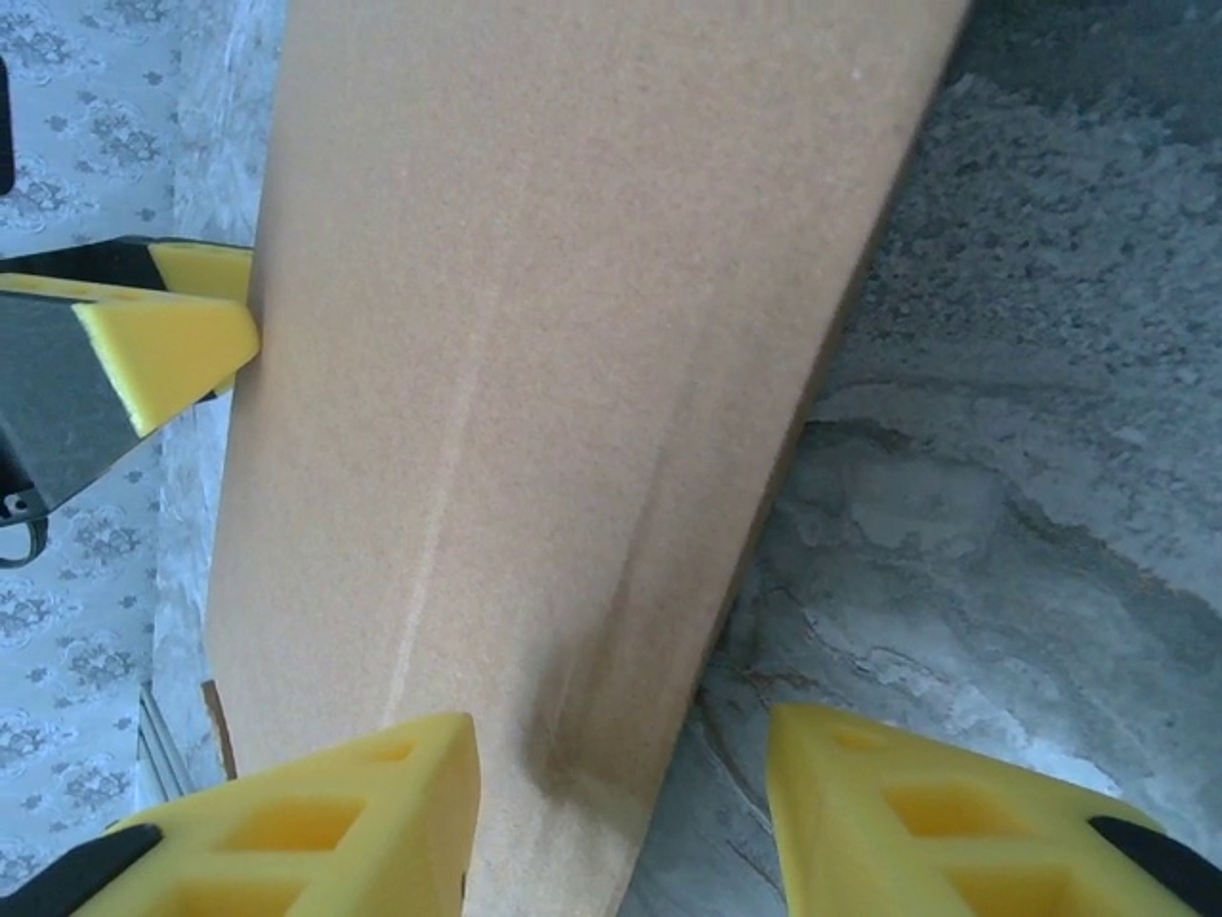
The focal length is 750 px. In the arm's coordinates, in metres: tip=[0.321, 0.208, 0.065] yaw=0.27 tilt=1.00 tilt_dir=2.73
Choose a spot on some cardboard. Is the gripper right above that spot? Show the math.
Cardboard: pixel (566, 230)
Where the gripper would land: (852, 687)
Gap right in the picture ≈ -0.004 m
Gap up in the picture ≈ 0.068 m
Picture right, in the arm's axes = (cos(yaw), sin(yaw)) = (cos(0.27), sin(0.27)) = (0.964, 0.267)
Picture up, in the arm's axes = (-sin(yaw), cos(yaw)) = (-0.267, 0.964)
Move = gap right × picture right + gap up × picture up = -0.004 × (0.964, 0.267) + 0.068 × (-0.267, 0.964) = (-0.022, 0.064) m
Goal = tip + move = (0.321, 0.208) + (-0.022, 0.064) = (0.299, 0.272) m
Length of the move = √((-0.022)² + 0.064²) = 0.068 m
Lined up (within 0.02 m)? 0.068 ≥ 0.02, so no
